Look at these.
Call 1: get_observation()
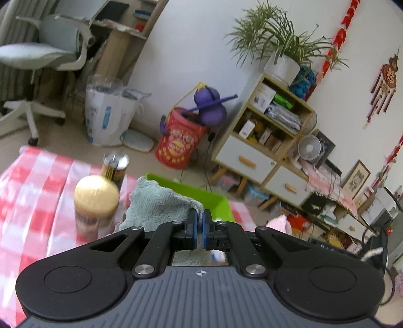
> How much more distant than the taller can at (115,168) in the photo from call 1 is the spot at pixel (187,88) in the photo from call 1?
88.7 centimetres
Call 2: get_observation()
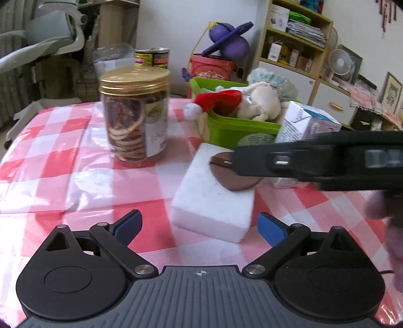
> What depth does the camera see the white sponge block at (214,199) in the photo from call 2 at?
15.9 centimetres
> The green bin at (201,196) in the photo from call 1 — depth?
52.5 centimetres
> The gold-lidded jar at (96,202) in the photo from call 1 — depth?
26.3 centimetres
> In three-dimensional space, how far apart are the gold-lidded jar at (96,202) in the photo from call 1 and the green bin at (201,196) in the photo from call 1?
31.2 centimetres
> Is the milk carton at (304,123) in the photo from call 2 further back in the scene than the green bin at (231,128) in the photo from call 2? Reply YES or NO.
NO
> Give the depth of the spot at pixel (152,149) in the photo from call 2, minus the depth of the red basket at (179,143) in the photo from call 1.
-92.2 centimetres
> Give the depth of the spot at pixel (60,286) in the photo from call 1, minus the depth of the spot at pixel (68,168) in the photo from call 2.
-15.8 centimetres
